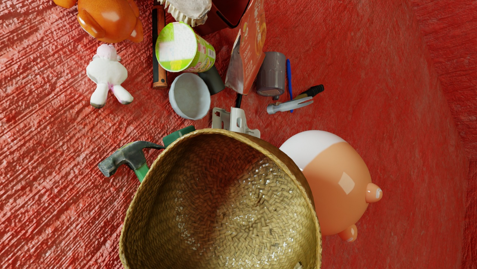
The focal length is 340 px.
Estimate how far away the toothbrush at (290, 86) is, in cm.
108.6
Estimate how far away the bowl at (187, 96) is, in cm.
76.3
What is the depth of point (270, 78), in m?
0.941
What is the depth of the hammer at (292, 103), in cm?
103.2
